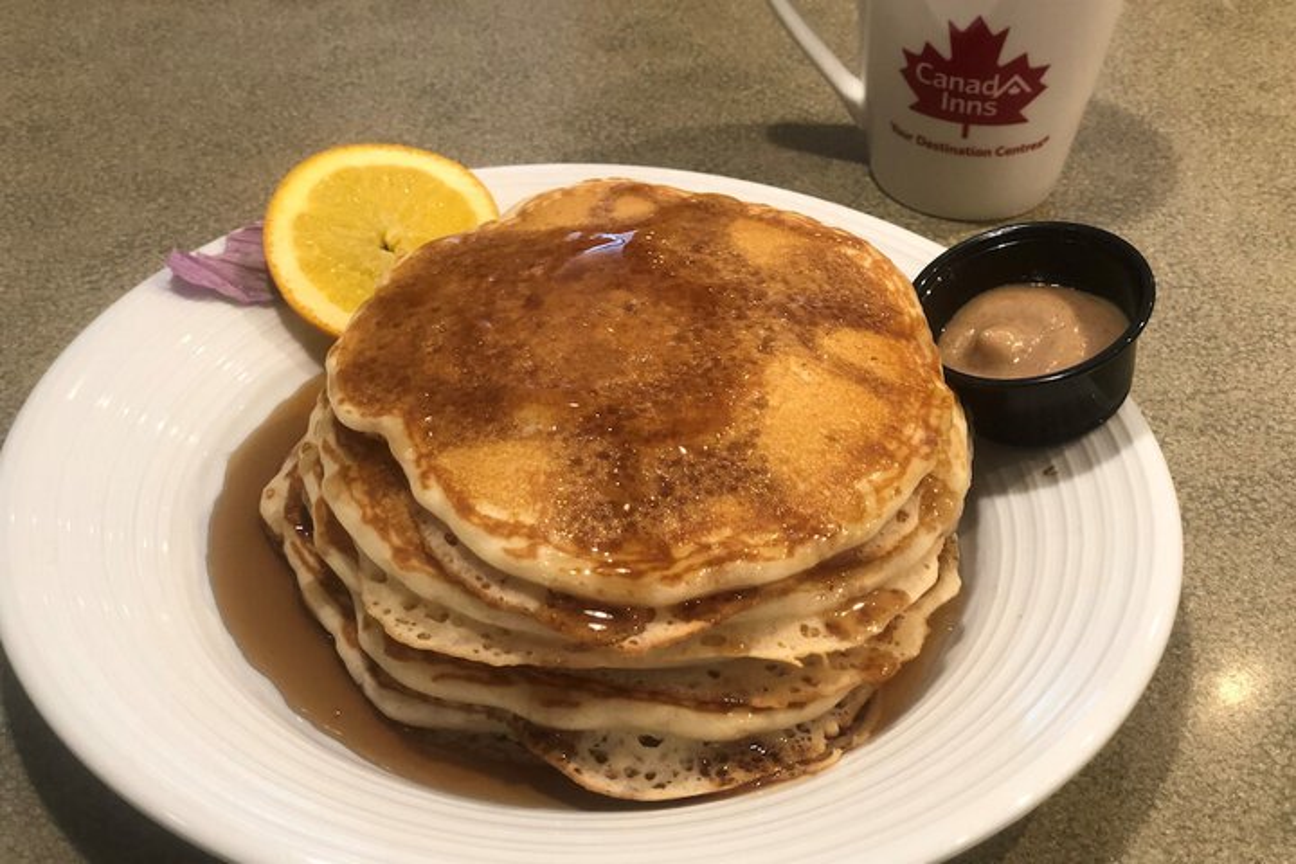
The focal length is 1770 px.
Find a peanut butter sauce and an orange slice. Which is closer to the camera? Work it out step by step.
Peanut butter sauce: at (1028, 330), depth ≈ 43.9 cm
Orange slice: at (362, 222), depth ≈ 48.7 cm
Depths: 43.9 < 48.7
Closer to the camera: peanut butter sauce
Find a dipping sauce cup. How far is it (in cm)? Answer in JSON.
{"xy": [1055, 267], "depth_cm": 45.4}
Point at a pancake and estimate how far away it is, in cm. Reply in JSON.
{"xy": [634, 488], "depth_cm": 37.6}
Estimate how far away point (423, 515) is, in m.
0.39
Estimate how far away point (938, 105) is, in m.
0.53
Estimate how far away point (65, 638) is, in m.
0.38
